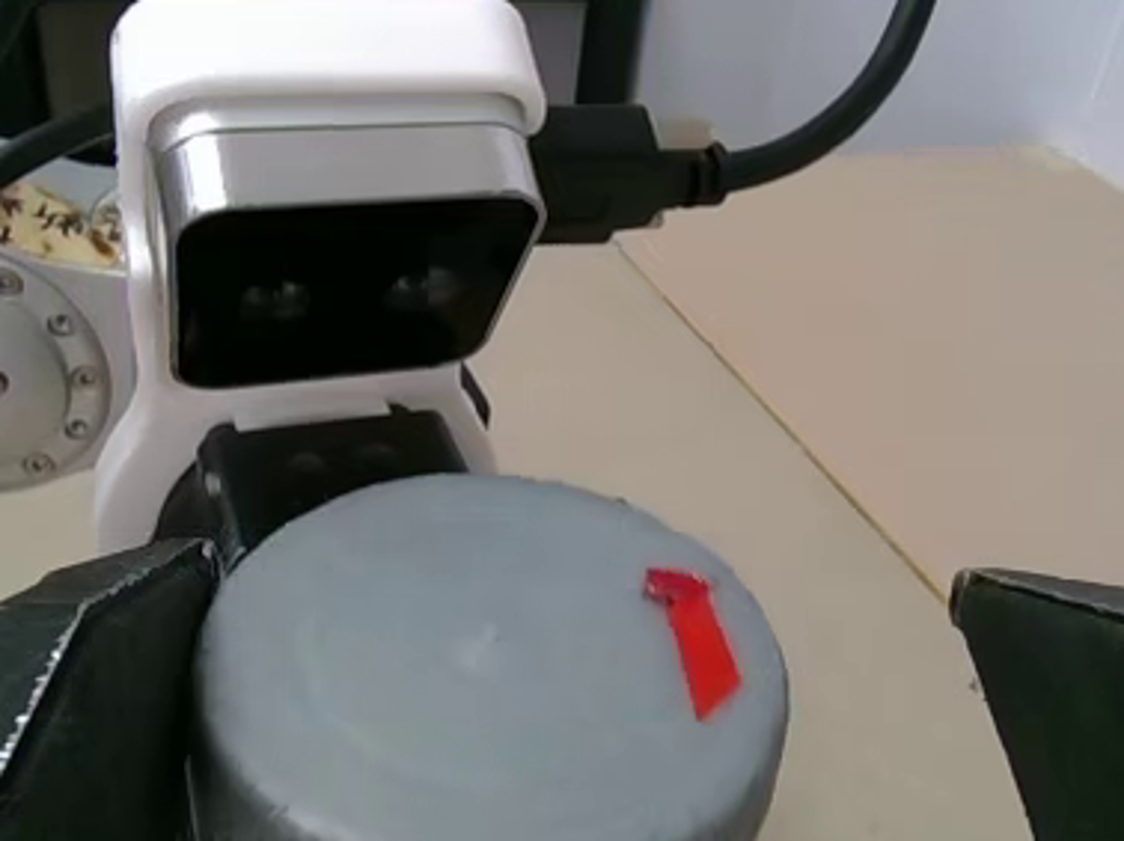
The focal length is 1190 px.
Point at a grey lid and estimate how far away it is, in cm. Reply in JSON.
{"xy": [480, 682], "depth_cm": 8.8}
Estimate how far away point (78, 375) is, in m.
0.23
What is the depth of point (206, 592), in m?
0.10
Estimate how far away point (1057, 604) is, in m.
0.09
